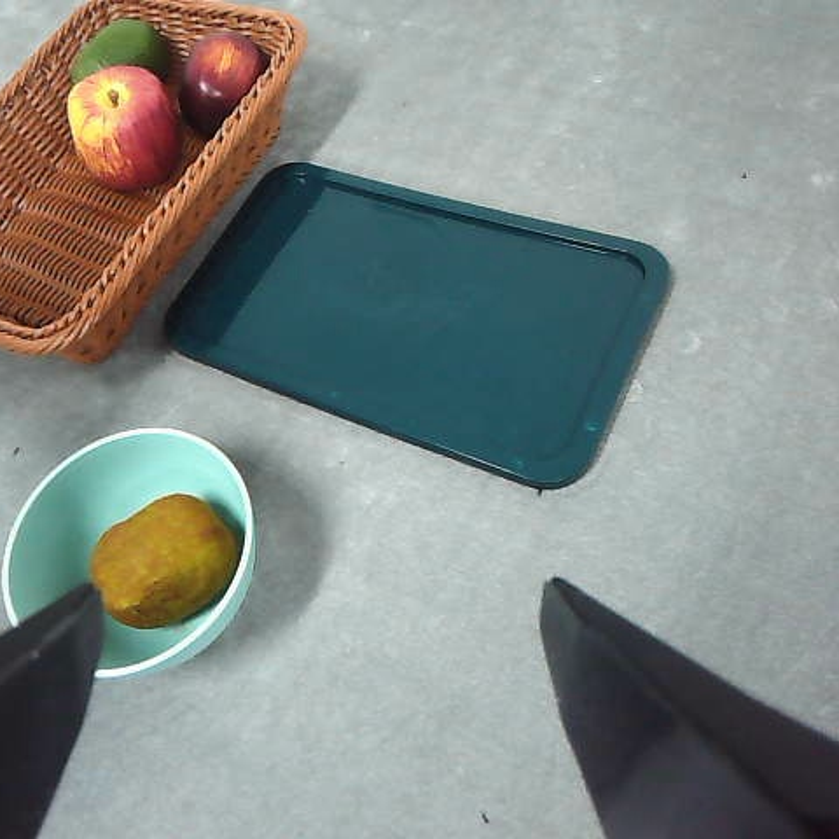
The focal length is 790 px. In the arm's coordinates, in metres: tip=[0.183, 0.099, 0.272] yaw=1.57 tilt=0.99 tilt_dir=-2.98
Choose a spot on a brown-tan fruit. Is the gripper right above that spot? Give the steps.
Brown-tan fruit: at (165, 558)
Going straight down, the gripper lands at: (464, 824)
Gap right in the picture ≈ -0.123 m
Gap up in the picture ≈ 0.106 m
Picture right, in the arm's axes = (cos(yaw), sin(yaw)) = (cos(1.57), sin(1.57)) = (0.001, 1.000)
Picture up, in the arm's axes = (-sin(yaw), cos(yaw)) = (-1.000, 0.001)
Move = gap right * picture right + gap up * picture up = -0.123 * (0.001, 1.000) + 0.106 * (-1.000, 0.001) = (-0.106, -0.123) m
Target = tip + move = (0.183, 0.099) + (-0.106, -0.123) = (0.077, -0.024) m
Distance to move = sqrt((-0.106)^2 + (-0.123)^2) = 0.162 m
Lined up (within 0.02 m)? 0.162 >= 0.02, so no
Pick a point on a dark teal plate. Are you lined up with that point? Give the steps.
Dark teal plate: at (429, 313)
Going straight down, the gripper lands at: (464, 824)
Gap right in the picture ≈ 0.007 m, ignoring height (the point only appears left of the landing spot because of the viewpoint)
Gap up in the picture ≈ 0.262 m
Picture right, in the arm's axes = (cos(yaw), sin(yaw)) = (cos(1.57), sin(1.57)) = (0.001, 1.000)
Picture up, in the arm's axes = (-sin(yaw), cos(yaw)) = (-1.000, 0.001)
Move = gap right * picture right + gap up * picture up = 0.007 * (0.001, 1.000) + 0.262 * (-1.000, 0.001) = (-0.262, 0.007) m
Target = tip + move = (0.183, 0.099) + (-0.262, 0.007) = (-0.079, 0.106) m
Distance to move = sqrt((-0.262)^2 + 0.007^2) = 0.262 m
Lined up (within 0.02 m)? 0.262 >= 0.02, so no
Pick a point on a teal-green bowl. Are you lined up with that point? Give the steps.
Teal-green bowl: at (42, 525)
Going straight down, the gripper lands at: (464, 824)
Gap right in the picture ≈ -0.185 m
Gap up in the picture ≈ 0.126 m
Picture right, in the arm's axes = (cos(yaw), sin(yaw)) = (cos(1.57), sin(1.57)) = (0.001, 1.000)
Picture up, in the arm's axes = (-sin(yaw), cos(yaw)) = (-1.000, 0.001)
Move = gap right * picture right + gap up * picture up = -0.185 * (0.001, 1.000) + 0.126 * (-1.000, 0.001) = (-0.126, -0.185) m
Target = tip + move = (0.183, 0.099) + (-0.126, -0.185) = (0.057, -0.086) m
Distance to move = sqrt((-0.126)^2 + (-0.185)^2) = 0.224 m
Lined up (within 0.02 m)? 0.224 >= 0.02, so no
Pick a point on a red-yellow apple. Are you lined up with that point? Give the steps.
Red-yellow apple: at (124, 128)
Going straight down, the gripper lands at: (464, 824)
Gap right in the picture ≈ -0.165 m
Gap up in the picture ≈ 0.379 m
Picture right, in the arm's axes = (cos(yaw), sin(yaw)) = (cos(1.57), sin(1.57)) = (0.001, 1.000)
Picture up, in the arm's axes = (-sin(yaw), cos(yaw)) = (-1.000, 0.001)
Move = gap right * picture right + gap up * picture up = -0.165 * (0.001, 1.000) + 0.379 * (-1.000, 0.001) = (-0.379, -0.165) m
Target = tip + move = (0.183, 0.099) + (-0.379, -0.165) = (-0.196, -0.066) m
Distance to move = sqrt((-0.379)^2 + (-0.165)^2) = 0.413 m
Lined up (within 0.02 m)? 0.413 >= 0.02, so no
